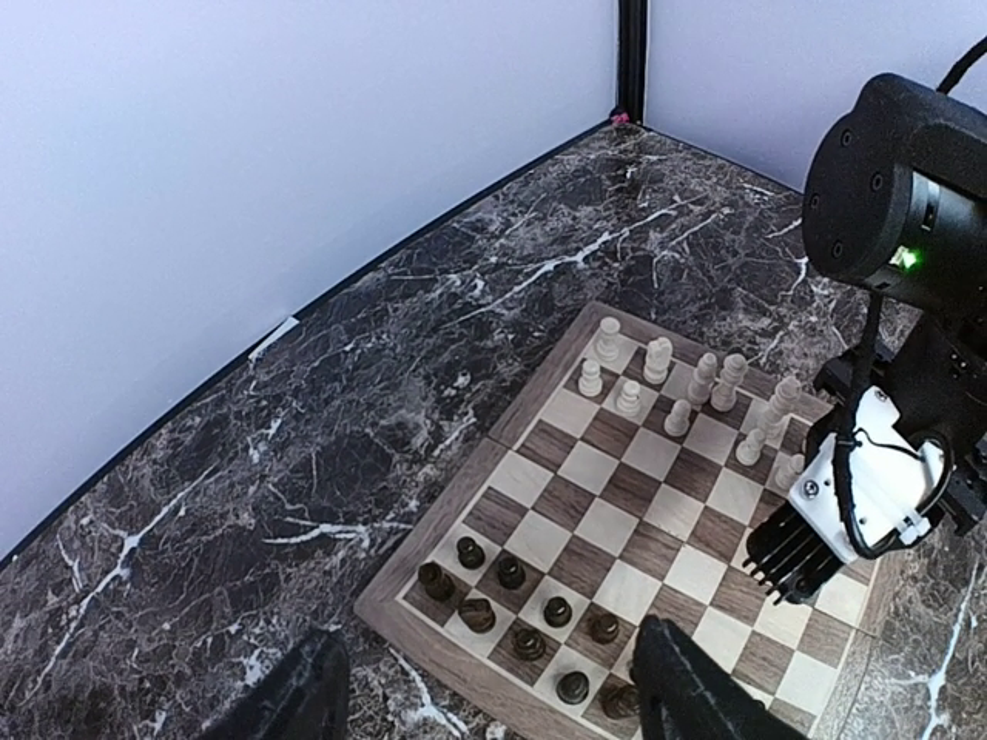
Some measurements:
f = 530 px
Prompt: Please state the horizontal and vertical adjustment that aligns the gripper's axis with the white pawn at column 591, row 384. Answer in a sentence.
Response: To line the gripper up with the white pawn at column 591, row 384 in its own frame, it should move 7.1 cm to the right and 6.3 cm down.

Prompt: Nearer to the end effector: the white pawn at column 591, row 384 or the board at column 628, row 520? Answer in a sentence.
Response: Measured against the board at column 628, row 520 and the white pawn at column 591, row 384, the gripper tips sit closer to the board.

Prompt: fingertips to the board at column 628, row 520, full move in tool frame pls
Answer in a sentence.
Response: The fingertips will meet the board at column 628, row 520 after a gripper-frame move of 8.5 cm to the right, 11.6 cm down and 17.7 cm forward.

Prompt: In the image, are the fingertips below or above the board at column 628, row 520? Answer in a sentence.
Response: The fingertips appear below the board at column 628, row 520 in the image.

